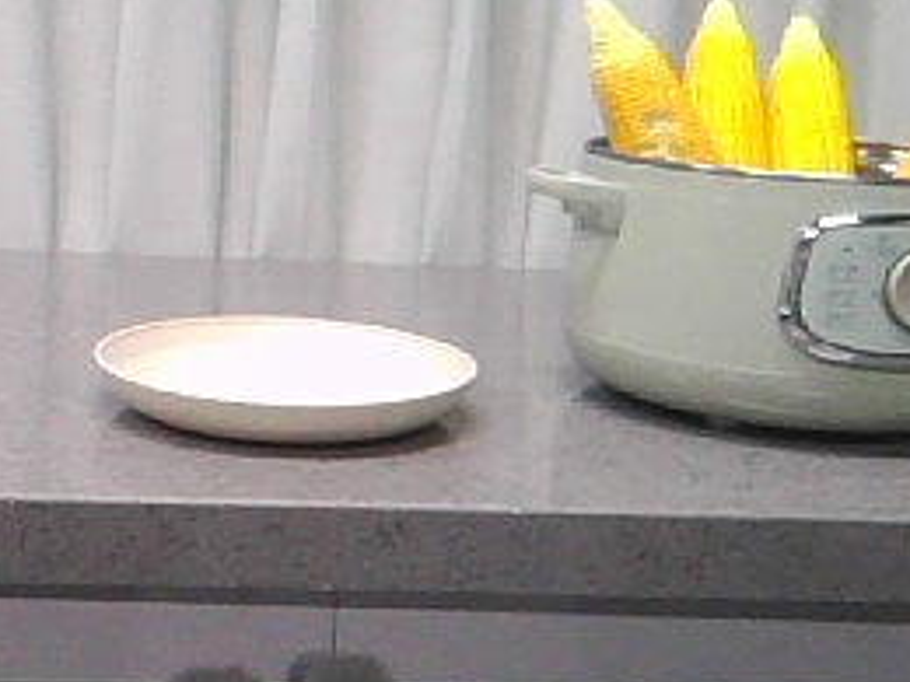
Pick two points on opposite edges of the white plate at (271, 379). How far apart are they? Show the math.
True span: about 17.5 cm
Endpoints: (110, 379), (474, 379)
Span in pixels = 474 - 110 = 364 px
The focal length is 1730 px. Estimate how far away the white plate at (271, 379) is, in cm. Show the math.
Depth = focal length * true span / span in pixels = 1730 * 17.5 / 364 = 83.2 cm
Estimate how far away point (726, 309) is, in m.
0.833
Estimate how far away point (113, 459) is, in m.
0.756
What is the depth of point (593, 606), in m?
0.733
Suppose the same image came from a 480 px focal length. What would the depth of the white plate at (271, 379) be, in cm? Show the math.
Depth = focal length * true span / span in pixels = 480 * 17.5 / 364 = 23.1 cm
